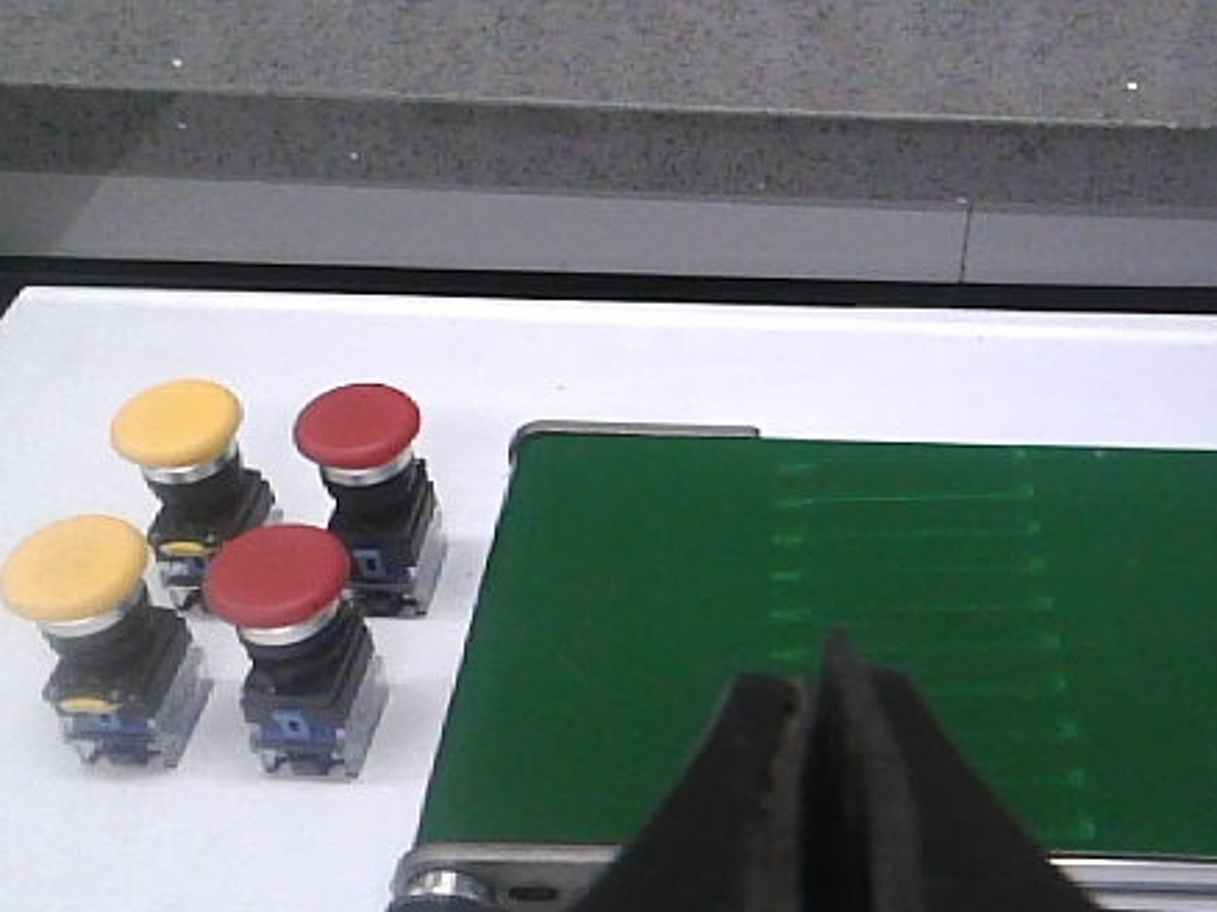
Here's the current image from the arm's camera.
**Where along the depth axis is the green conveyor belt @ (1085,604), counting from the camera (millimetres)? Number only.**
388

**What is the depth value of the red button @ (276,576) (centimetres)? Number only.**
38.2

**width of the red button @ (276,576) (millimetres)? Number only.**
38

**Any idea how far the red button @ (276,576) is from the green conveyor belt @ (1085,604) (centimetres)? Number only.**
22.7

